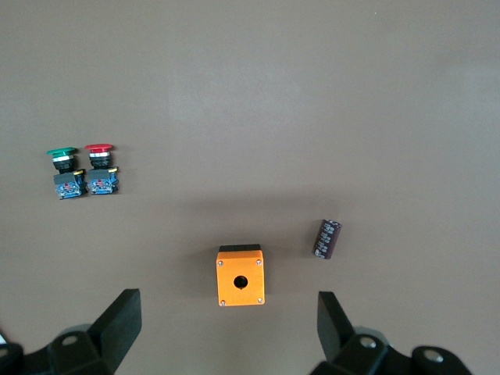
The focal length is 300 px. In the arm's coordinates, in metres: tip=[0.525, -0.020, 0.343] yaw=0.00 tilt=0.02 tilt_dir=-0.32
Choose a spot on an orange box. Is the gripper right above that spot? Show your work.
Orange box: pixel (240, 262)
Where the gripper would land: (239, 198)
Offset right in the image ≈ 0.001 m
Offset up in the image ≈ -0.089 m
Image right, in the arm's axes = (cos(yaw), sin(yaw)) = (cos(0.00), sin(0.00)) = (1.000, 0.000)
Image up, in the arm's axes = (-sin(yaw), cos(yaw)) = (0.000, 1.000)
Move = offset right × image right + offset up × image up = 0.001 × (1.000, 0.000) + (-0.089) × (0.000, 1.000) = (0.001, -0.089) m
New position = tip + move = (0.525, -0.020) + (0.001, -0.089) = (0.526, -0.109) m
Distance to move = √(0.001² + (-0.089)²) = 0.089 m
Lined up (within 0.02 m)? 0.089 ≥ 0.02, so no
